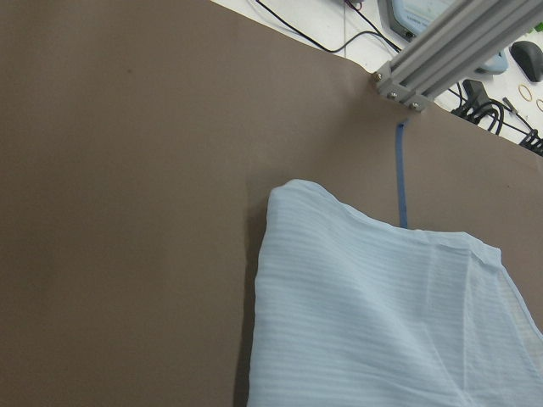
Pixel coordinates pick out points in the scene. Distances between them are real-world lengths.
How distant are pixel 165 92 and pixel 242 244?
131 millimetres

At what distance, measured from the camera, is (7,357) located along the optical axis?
210 millimetres

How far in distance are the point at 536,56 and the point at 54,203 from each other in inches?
39.81

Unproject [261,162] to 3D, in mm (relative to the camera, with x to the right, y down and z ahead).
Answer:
(-8, -36, 328)

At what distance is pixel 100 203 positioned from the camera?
257 mm

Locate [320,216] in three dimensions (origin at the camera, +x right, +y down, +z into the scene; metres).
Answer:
(0.041, 0.009, 0.332)

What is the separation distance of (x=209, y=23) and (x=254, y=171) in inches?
5.50

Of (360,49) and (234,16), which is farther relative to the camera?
(360,49)

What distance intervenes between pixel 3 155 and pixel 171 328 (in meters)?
0.148

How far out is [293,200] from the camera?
0.321 meters

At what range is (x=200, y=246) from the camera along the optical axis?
11.09 inches

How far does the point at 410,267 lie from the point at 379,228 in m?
0.049

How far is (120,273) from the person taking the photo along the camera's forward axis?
0.822 ft

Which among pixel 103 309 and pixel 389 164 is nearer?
pixel 103 309

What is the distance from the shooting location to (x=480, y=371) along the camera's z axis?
38.2cm

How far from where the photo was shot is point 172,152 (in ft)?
0.960

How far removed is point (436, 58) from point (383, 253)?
0.223 meters

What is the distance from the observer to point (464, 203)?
1.470 ft

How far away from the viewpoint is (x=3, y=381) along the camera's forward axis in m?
0.206

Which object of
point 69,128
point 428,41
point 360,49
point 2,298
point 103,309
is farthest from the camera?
point 360,49

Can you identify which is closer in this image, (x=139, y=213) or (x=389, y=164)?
(x=139, y=213)

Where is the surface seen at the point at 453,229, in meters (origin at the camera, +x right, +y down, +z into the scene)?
(0.195, 0.025, 0.425)

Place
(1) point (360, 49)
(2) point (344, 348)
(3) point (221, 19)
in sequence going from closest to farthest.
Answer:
(2) point (344, 348), (3) point (221, 19), (1) point (360, 49)
